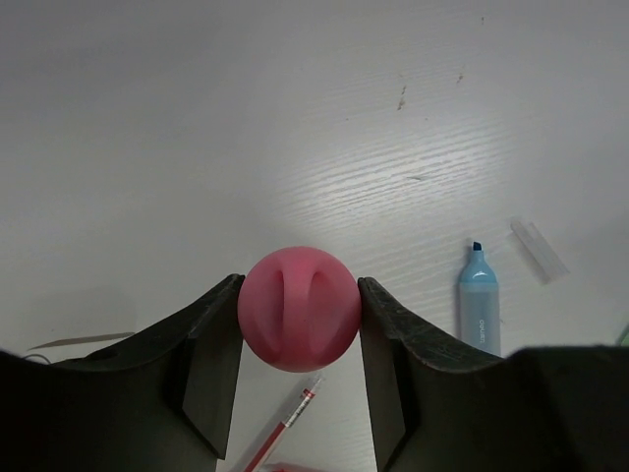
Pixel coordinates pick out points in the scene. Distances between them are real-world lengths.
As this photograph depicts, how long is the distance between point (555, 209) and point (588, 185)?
0.091 ft

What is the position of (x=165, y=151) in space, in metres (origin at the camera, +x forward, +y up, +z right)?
(0.249, 0.058, -0.099)

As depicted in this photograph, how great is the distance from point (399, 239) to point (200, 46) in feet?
0.603

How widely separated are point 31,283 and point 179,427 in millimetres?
227

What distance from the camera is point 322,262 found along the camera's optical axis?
0.126 m

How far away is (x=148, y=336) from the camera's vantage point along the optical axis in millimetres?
87

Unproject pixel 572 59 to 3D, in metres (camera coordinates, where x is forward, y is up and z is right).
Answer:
(0.256, 0.122, 0.171)

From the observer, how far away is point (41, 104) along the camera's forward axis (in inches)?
9.91

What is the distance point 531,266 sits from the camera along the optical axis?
0.245 meters

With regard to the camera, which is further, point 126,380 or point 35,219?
point 35,219

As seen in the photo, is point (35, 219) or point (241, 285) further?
point (35, 219)

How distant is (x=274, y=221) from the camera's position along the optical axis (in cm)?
24.6

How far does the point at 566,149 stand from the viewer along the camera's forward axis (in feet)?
0.823

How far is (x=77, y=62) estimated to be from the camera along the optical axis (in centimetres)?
25.4

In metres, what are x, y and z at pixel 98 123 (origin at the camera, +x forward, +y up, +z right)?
(0.251, 0.078, -0.144)

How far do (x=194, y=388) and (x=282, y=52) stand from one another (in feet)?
0.763

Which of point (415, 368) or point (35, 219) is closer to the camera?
point (415, 368)

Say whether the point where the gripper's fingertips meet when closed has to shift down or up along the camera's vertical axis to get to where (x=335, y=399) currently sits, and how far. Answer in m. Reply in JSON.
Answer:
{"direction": "down", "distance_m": 0.082}

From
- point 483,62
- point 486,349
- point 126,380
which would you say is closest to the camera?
point 126,380

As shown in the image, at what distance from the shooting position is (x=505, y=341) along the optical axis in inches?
9.53

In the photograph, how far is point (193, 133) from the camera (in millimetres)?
250

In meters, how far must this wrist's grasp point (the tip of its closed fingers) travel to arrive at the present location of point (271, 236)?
0.101

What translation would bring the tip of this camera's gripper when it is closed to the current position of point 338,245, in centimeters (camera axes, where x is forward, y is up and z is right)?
(9.6, 1.4, 1.9)

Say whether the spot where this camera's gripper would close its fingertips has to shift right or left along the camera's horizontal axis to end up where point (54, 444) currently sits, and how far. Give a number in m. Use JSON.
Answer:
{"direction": "left", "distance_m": 0.026}

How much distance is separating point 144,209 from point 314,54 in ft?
0.495

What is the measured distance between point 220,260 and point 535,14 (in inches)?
10.52

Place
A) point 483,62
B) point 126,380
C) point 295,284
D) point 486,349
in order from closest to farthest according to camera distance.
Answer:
1. point 126,380
2. point 295,284
3. point 486,349
4. point 483,62
